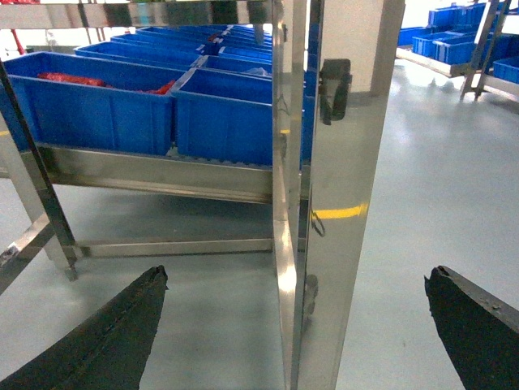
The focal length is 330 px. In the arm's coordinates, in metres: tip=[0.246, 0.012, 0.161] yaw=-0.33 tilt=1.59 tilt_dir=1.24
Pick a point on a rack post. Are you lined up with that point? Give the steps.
Rack post: pixel (340, 187)
Going straight down, the gripper lands: below the picture
Offset right in the picture ≈ 0.036 m
Offset up in the picture ≈ 0.099 m
Picture right, in the arm's axes = (cos(yaw), sin(yaw)) = (cos(-0.33), sin(-0.33)) = (0.946, -0.324)
Picture up, in the arm's axes = (-sin(yaw), cos(yaw)) = (0.324, 0.946)
Move = offset right · picture right + offset up · picture up = 0.036 · (0.946, -0.324) + 0.099 · (0.324, 0.946) = (0.066, 0.082) m
Target = tip + move = (0.246, 0.012) + (0.066, 0.082) = (0.312, 0.094) m
Length of the move = √(0.066² + 0.082²) = 0.105 m
Lined up (within 0.02 m)? 0.105 ≥ 0.02, so no
